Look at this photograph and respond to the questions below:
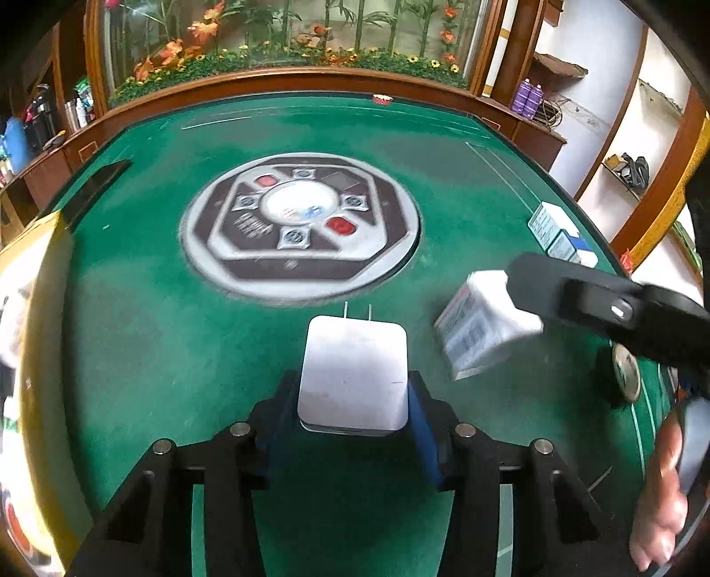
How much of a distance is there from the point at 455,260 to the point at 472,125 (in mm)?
468

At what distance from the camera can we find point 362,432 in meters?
0.11

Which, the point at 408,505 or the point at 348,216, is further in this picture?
the point at 348,216

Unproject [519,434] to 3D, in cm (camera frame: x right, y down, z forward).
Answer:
(9.8, 7.4, 12.2)

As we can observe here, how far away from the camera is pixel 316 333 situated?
122 mm

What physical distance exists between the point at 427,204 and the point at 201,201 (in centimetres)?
20.3

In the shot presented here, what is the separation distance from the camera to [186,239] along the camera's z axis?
0.574ft

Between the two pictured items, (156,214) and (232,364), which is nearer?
(232,364)

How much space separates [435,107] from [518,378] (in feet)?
1.92

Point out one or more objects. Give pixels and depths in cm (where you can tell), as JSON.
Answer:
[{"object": "green table", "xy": [132, 333], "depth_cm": 12.9}, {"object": "yellow bag", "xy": [26, 355]}, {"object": "round grey control panel", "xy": [301, 226], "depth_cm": 19.1}, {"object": "barcode", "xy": [483, 328], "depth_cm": 11.3}, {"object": "white plug-in charger", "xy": [352, 377], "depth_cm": 11.2}]

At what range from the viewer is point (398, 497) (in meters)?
0.10

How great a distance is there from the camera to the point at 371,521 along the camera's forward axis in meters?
0.10

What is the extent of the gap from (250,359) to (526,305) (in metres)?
0.13

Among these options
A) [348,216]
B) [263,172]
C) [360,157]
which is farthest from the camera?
[360,157]

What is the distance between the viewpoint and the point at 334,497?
0.329 feet

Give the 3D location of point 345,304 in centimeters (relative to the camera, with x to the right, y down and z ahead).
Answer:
(-0.3, -0.1, 15.8)

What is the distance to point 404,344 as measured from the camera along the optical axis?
0.401ft

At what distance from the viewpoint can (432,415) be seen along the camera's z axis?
0.09 metres
